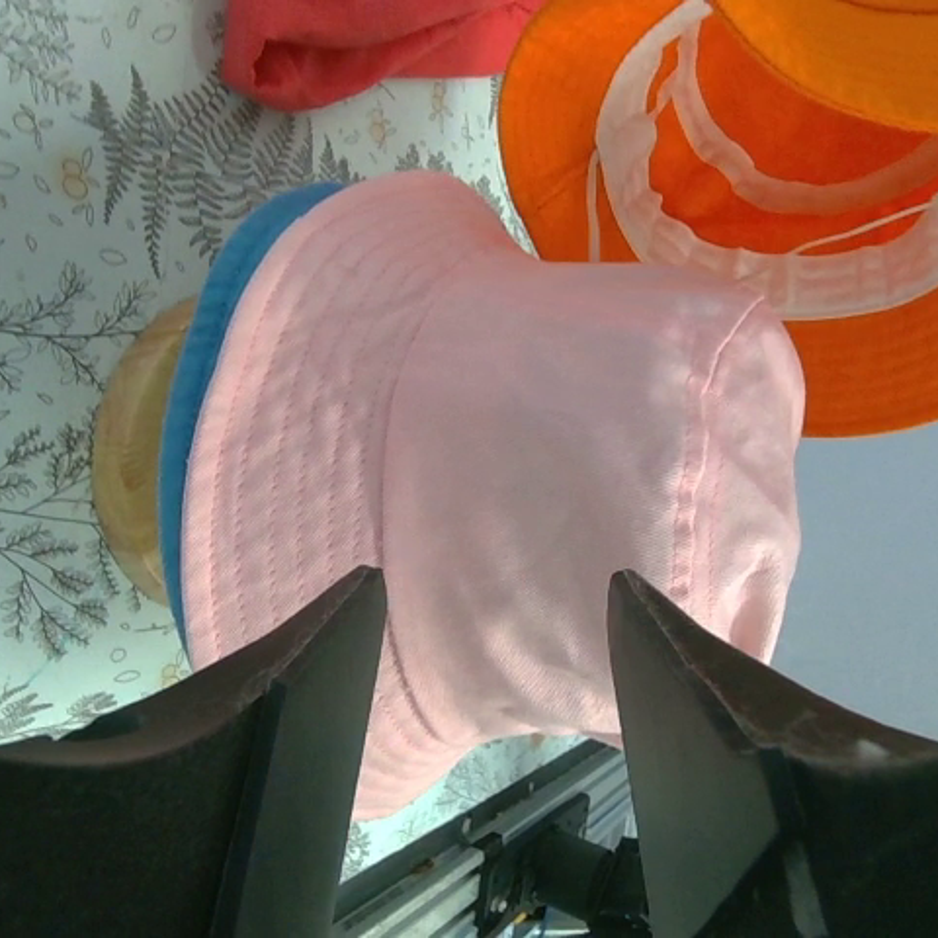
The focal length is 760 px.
The orange hat located at (894, 165) stays where it is. Does the pink hat located at (442, 409) need to be moved left or right to reach it? right
Which direction in the image, down or up, should the orange hat located at (894, 165) be moved toward the pink hat located at (442, 409)? down
to bring the pink hat located at (442, 409) to the orange hat located at (894, 165), closer to camera or farther from camera? farther
